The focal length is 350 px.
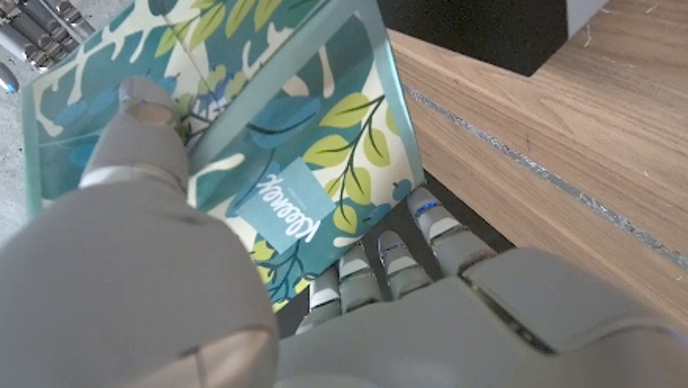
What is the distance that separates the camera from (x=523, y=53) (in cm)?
15.6

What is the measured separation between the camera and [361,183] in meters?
0.140

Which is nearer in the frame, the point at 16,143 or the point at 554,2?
the point at 554,2

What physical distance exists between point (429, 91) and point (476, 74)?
135 millimetres

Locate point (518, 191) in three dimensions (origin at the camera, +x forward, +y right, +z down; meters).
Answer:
(0.452, 0.228, -0.002)

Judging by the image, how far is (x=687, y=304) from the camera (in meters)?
0.305

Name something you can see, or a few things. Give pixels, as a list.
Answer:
- tissue box [271, 116]

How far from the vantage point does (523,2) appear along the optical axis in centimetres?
13.9

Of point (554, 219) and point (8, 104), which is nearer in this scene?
point (554, 219)

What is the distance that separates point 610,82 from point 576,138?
7.1cm

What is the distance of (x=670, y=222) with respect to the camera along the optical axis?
0.261 meters

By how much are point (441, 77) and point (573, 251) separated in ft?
0.845

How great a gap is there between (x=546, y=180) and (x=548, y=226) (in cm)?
9.7

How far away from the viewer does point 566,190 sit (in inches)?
13.83

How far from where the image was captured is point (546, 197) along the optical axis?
39.9cm

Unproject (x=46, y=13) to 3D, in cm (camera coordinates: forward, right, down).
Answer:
(38.6, -30.9, -17.1)

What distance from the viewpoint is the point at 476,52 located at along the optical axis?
0.596ft

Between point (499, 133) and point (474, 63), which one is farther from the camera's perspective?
point (499, 133)
